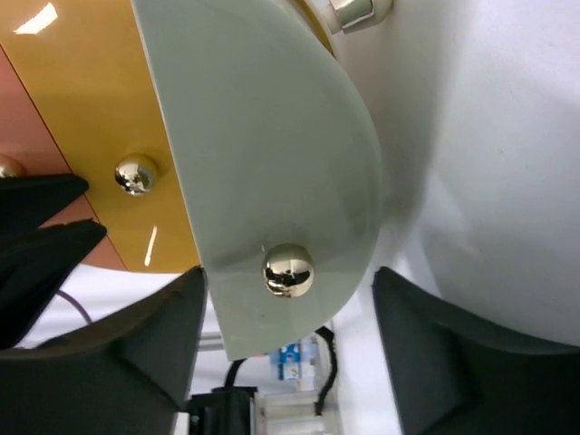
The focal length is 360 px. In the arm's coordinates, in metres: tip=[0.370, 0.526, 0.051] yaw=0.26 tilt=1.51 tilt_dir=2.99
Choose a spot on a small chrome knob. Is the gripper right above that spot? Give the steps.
Small chrome knob: pixel (288, 265)
Going straight down, the gripper lands at: (289, 273)
Error right in the image ≈ 0.001 m
Error up in the image ≈ 0.005 m
Image right, in the arm's axes = (cos(yaw), sin(yaw)) = (cos(0.26), sin(0.26)) = (0.966, 0.257)
Image up, in the arm's axes = (-sin(yaw), cos(yaw)) = (-0.257, 0.966)
Move = error right × image right + error up × image up = 0.001 × (0.966, 0.257) + 0.005 × (-0.257, 0.966) = (0.000, 0.005) m
Goal = tip + move = (0.370, 0.526) + (0.000, 0.005) = (0.370, 0.531) m
Length of the move = √(0.000² + 0.005²) = 0.005 m
Lined up (within 0.02 m)? 0.005 < 0.02, so yes
